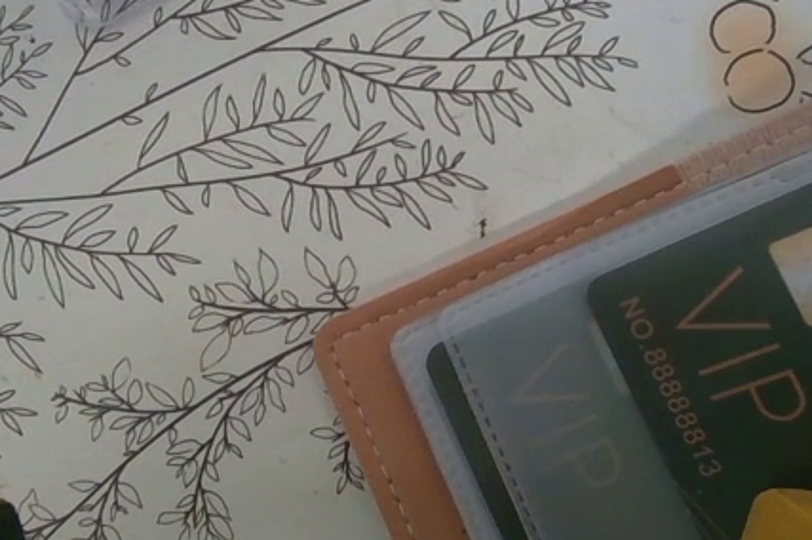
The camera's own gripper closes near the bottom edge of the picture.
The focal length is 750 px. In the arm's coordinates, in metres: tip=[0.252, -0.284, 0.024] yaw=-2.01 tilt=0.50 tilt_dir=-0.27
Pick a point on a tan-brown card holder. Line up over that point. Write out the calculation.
Tan-brown card holder: at (413, 462)
Where the gripper would land: (392, 498)
Gap right in the picture ≈ 0.004 m
Gap up in the picture ≈ 0.005 m
Picture right, in the arm's axes = (cos(yaw), sin(yaw)) = (cos(-2.01), sin(-2.01)) = (-0.425, -0.905)
Picture up, in the arm's axes = (-sin(yaw), cos(yaw)) = (0.905, -0.425)
Move = gap right × picture right + gap up × picture up = 0.004 × (-0.425, -0.905) + 0.005 × (0.905, -0.425) = (0.003, -0.006) m
New position = tip + move = (0.252, -0.284) + (0.003, -0.006) = (0.255, -0.290) m
Length of the move = √(0.003² + (-0.006)²) = 0.007 m
Already lined up (within 0.02 m)? 0.007 < 0.02, so yes
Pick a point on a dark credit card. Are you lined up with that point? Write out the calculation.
Dark credit card: at (755, 369)
Where the gripper would land: (392, 498)
Gap right in the picture ≈ 0.047 m
Gap up in the picture ≈ 0.019 m
Picture right, in the arm's axes = (cos(yaw), sin(yaw)) = (cos(-2.01), sin(-2.01)) = (-0.425, -0.905)
Picture up, in the arm's axes = (-sin(yaw), cos(yaw)) = (0.905, -0.425)
Move = gap right × picture right + gap up × picture up = 0.047 × (-0.425, -0.905) + 0.019 × (0.905, -0.425) = (-0.003, -0.051) m
New position = tip + move = (0.252, -0.284) + (-0.003, -0.051) = (0.249, -0.335) m
Length of the move = √((-0.003)² + (-0.051)²) = 0.051 m
Lined up (within 0.02 m)? 0.051 ≥ 0.02, so no
